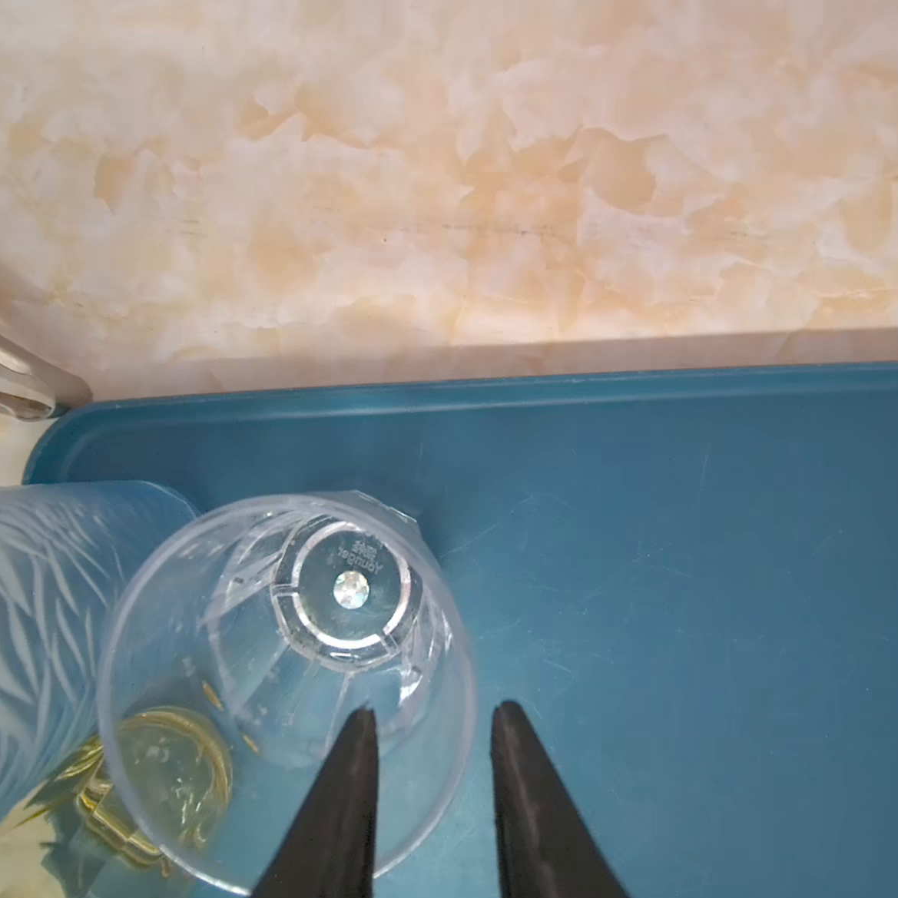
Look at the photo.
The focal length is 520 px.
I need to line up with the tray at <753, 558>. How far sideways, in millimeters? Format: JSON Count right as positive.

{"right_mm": 125}

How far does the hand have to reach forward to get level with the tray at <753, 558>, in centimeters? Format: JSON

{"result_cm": 10.3}

